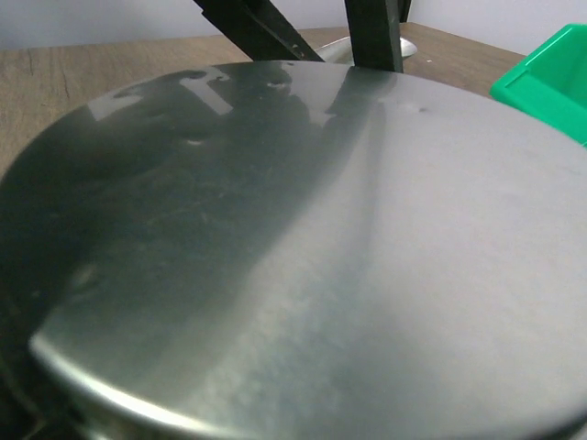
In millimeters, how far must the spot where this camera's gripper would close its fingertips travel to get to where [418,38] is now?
613

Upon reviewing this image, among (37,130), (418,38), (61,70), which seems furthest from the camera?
(418,38)

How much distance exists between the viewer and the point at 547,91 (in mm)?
250

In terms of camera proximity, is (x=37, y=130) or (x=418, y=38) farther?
(x=418, y=38)

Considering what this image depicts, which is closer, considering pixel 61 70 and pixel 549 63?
pixel 549 63

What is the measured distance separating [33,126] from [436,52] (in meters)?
0.491

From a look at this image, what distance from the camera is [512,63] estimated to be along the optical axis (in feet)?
1.550

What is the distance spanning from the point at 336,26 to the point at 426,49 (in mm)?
224

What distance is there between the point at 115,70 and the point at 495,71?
1.480ft

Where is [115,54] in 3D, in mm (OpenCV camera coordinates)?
(-215, -202, 432)

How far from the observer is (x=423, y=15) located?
2.208 ft

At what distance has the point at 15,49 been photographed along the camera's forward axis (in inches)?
16.94

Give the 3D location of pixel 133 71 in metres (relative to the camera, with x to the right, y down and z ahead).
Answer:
(-0.171, -0.160, 0.383)

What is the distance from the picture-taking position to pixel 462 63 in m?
0.463

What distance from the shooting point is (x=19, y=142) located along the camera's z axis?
25.3 centimetres

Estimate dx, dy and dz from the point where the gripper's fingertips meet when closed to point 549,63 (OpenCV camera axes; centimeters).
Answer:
(20.0, -15.6, 18.1)

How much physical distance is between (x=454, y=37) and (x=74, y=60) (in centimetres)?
56.2

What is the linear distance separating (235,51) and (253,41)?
1.274 feet

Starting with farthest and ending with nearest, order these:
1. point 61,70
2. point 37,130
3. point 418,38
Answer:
point 418,38, point 61,70, point 37,130

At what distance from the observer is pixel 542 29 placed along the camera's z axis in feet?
1.657

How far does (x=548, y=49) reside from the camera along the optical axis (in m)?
0.270

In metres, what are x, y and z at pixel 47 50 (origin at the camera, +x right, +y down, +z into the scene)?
(-0.298, -0.206, 0.432)

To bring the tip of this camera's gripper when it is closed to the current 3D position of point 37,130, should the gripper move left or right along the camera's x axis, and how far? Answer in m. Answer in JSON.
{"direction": "left", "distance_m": 0.194}

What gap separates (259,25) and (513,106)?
0.804 ft

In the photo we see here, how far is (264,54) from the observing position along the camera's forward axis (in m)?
0.108
